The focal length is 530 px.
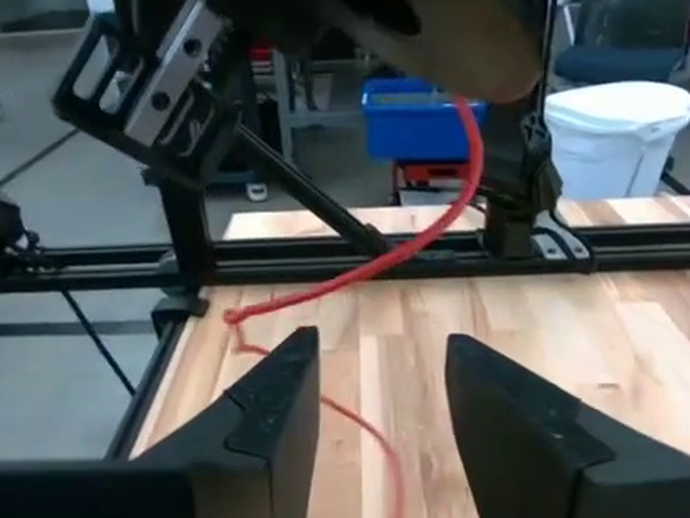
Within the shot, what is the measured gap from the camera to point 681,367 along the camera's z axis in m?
0.47

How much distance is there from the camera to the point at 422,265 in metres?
0.60

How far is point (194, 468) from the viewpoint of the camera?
0.116 ft

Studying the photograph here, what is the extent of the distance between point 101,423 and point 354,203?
1.34m

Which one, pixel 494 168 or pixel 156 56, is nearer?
pixel 156 56

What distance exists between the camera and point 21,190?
9.036 feet

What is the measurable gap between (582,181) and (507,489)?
1751 mm

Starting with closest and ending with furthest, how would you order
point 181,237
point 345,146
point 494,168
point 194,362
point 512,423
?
point 512,423
point 194,362
point 494,168
point 181,237
point 345,146

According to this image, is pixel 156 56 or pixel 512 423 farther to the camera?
pixel 156 56

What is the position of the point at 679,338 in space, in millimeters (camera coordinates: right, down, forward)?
(316, 75, 497)

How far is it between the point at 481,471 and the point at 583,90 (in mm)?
1889

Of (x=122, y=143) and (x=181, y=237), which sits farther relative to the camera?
(x=181, y=237)

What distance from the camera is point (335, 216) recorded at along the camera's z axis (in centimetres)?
56.7

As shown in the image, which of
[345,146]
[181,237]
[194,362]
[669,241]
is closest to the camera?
[194,362]

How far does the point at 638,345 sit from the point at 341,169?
224.3 centimetres

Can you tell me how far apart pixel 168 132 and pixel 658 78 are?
8.751 ft

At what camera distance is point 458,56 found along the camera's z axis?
0.09m

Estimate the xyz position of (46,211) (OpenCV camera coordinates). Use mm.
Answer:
(-1455, -229, 2520)

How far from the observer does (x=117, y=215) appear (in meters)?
2.44

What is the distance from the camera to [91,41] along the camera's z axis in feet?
0.53

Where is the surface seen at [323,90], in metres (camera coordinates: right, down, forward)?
(-0.123, -0.963, 3.001)

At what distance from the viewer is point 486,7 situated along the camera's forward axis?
7.6 cm

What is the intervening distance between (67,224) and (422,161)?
1.63 meters
